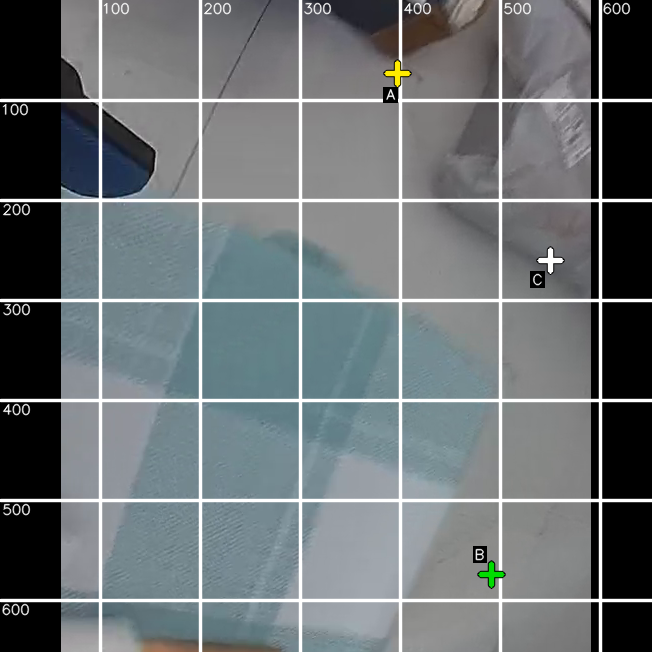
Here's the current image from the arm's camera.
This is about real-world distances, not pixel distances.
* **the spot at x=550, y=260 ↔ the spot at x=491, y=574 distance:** 51.1 cm.
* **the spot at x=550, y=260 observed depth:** 81.5 cm.
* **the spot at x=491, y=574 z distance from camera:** 92.3 cm.
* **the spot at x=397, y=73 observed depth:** 73.5 cm.
